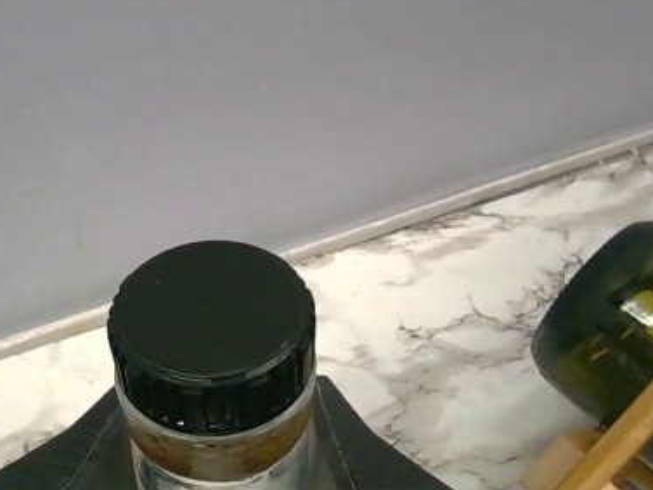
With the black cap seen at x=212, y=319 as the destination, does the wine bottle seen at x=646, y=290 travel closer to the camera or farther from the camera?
Closer
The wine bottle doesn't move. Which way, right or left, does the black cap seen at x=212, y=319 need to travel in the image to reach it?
Right
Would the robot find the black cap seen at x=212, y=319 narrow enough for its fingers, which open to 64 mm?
Yep
